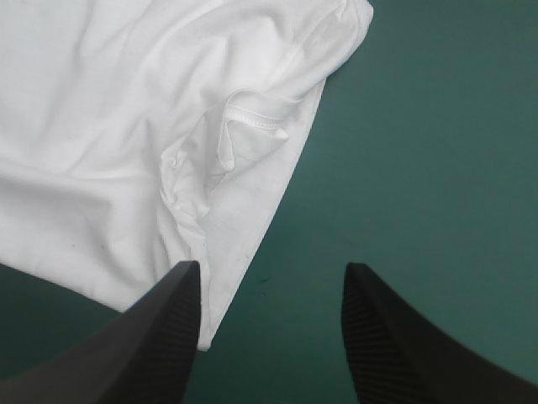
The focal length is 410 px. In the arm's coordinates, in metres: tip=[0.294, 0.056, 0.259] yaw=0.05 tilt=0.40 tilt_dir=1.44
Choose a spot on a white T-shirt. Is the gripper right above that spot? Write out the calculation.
White T-shirt: at (93, 117)
Spot straight below the gripper: (250, 234)
Error right in the picture ≈ -0.108 m
Error up in the picture ≈ 0.079 m
Picture right, in the arm's axes = (cos(yaw), sin(yaw)) = (cos(0.05), sin(0.05)) = (0.999, 0.050)
Picture up, in the arm's axes = (-sin(yaw), cos(yaw)) = (-0.050, 0.999)
Move = error right × picture right + error up × picture up = -0.108 × (0.999, 0.050) + 0.079 × (-0.050, 0.999) = (-0.112, 0.074) m
Goal = tip + move = (0.294, 0.056) + (-0.112, 0.074) = (0.182, 0.130) m
Distance to move = √((-0.112)² + 0.074²) = 0.134 m
Lined up (within 0.02 m)? 0.134 ≥ 0.02, so no
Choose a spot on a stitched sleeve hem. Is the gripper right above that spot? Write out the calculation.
Stitched sleeve hem: at (251, 117)
Spot straight below the gripper: (250, 234)
Error right in the picture ≈ -0.002 m
Error up in the picture ≈ 0.078 m
Picture right, in the arm's axes = (cos(yaw), sin(yaw)) = (cos(0.05), sin(0.05)) = (0.999, 0.050)
Picture up, in the arm's axes = (-sin(yaw), cos(yaw)) = (-0.050, 0.999)
Move = error right × picture right + error up × picture up = -0.002 × (0.999, 0.050) + 0.078 × (-0.050, 0.999) = (-0.006, 0.078) m
Goal = tip + move = (0.294, 0.056) + (-0.006, 0.078) = (0.288, 0.134) m
Distance to move = √((-0.006)² + 0.078²) = 0.078 m
Lined up (within 0.02 m)? 0.078 ≥ 0.02, so no
